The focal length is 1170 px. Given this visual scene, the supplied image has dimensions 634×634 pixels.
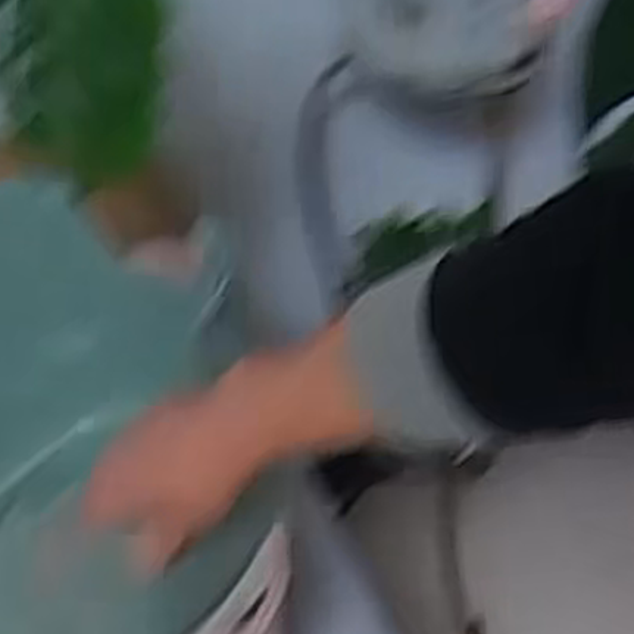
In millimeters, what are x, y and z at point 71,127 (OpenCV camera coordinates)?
(-174, -135, 852)

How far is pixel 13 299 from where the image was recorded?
828mm

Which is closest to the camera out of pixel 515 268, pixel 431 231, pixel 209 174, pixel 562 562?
pixel 515 268

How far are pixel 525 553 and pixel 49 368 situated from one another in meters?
1.053

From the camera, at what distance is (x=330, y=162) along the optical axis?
144.6 cm

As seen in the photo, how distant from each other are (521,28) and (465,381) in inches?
30.48

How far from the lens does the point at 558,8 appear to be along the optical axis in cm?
113.9

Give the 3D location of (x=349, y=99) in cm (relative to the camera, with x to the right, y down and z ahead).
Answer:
(3.9, -25.7, 138.0)

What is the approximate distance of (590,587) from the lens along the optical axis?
1712 millimetres

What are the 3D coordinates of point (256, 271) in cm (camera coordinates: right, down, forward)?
(-7.6, -5.9, 151.6)

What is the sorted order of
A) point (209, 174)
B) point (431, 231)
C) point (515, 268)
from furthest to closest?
point (431, 231)
point (209, 174)
point (515, 268)

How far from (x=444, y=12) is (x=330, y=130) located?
27.5 centimetres

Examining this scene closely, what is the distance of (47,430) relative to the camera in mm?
880

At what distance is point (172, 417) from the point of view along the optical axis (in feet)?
1.936

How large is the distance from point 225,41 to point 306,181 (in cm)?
25.0

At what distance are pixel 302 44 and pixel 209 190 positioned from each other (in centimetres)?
23.3

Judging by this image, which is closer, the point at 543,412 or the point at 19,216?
the point at 543,412

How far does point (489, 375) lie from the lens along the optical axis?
1.499 ft

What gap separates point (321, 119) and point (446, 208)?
243 mm

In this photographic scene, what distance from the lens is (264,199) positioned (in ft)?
4.784

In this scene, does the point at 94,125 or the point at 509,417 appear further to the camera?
the point at 94,125

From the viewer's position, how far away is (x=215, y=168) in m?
1.409

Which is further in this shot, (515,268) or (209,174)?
(209,174)
